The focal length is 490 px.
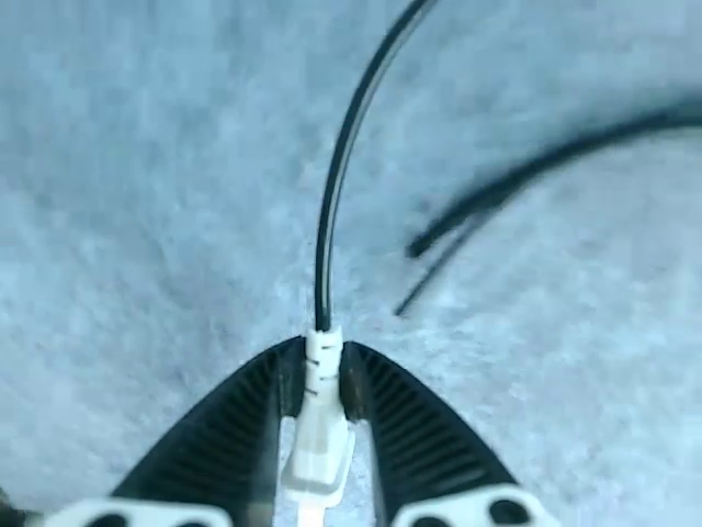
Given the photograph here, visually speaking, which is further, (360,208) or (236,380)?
(360,208)

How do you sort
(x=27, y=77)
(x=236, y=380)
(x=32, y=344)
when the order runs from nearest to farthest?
(x=236, y=380)
(x=27, y=77)
(x=32, y=344)

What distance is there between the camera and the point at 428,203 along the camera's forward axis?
0.146 metres

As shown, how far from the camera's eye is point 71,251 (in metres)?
0.151

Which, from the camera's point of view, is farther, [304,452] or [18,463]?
[18,463]

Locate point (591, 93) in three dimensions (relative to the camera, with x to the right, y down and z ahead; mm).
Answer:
(60, -45, 132)

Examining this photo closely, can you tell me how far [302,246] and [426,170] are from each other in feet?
0.143

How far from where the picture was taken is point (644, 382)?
0.176 meters

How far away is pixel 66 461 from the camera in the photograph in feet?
0.616

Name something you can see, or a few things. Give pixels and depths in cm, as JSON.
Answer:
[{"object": "white plug", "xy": [316, 440], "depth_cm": 12.2}, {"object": "grey carpet", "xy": [132, 164], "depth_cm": 14.0}]

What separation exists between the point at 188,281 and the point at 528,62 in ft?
0.384

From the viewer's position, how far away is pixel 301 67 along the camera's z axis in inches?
5.06

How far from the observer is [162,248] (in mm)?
151

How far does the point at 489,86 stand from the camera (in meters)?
0.131

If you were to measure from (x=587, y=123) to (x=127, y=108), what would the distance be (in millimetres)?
124

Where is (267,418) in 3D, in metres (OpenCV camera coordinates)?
(-0.019, 0.031, 0.099)

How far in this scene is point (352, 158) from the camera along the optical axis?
140 mm

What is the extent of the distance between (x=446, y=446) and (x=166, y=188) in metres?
0.105
